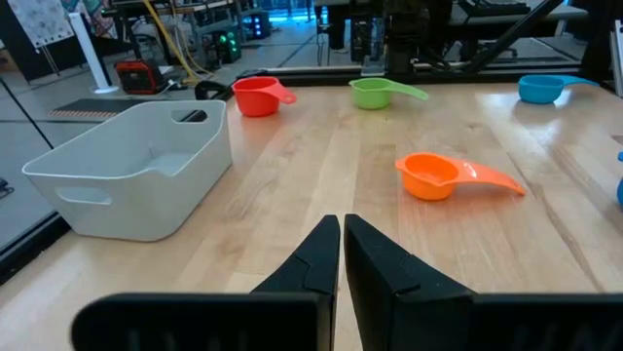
**Question:** Given the gripper's current pointing direction, how far ahead of the fingertips is the orange measuring cup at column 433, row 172? Answer in a sentence.
**Answer:** The orange measuring cup lies ahead of the gripper tips, along the gripper axis, by 0.234 m.

**Question:** With respect to the gripper, is the orange measuring cup located on the left or on the right? Answer in a sentence.
**Answer:** With the gripper as reference, the orange measuring cup sits to the right.

